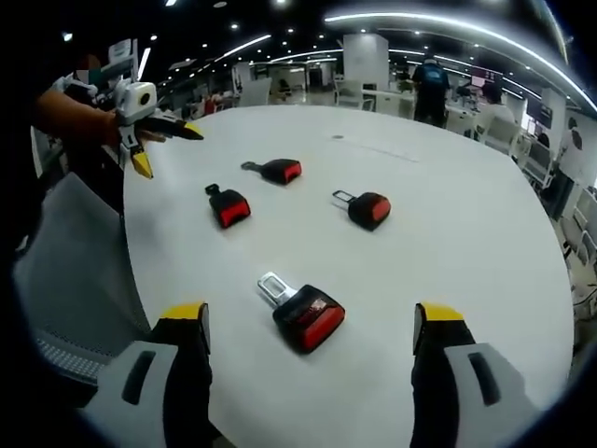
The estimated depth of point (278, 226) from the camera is 27 centimetres.
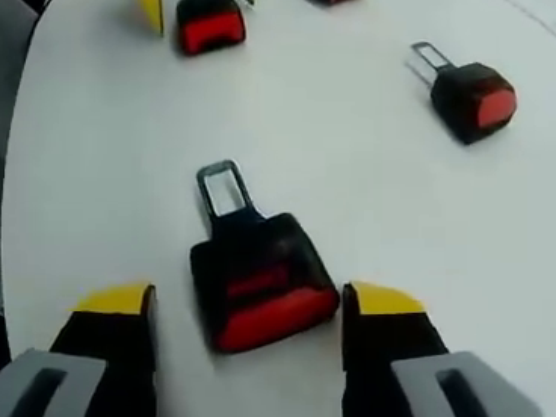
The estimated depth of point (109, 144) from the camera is 19 centimetres.
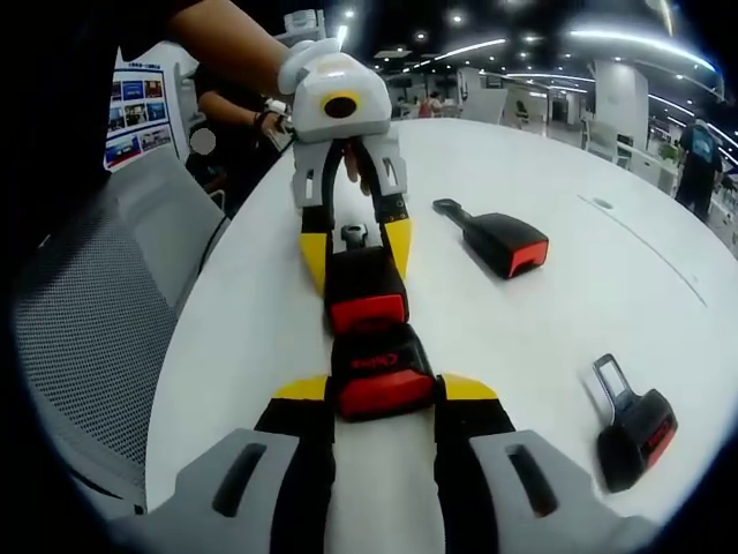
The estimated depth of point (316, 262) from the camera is 19 centimetres.
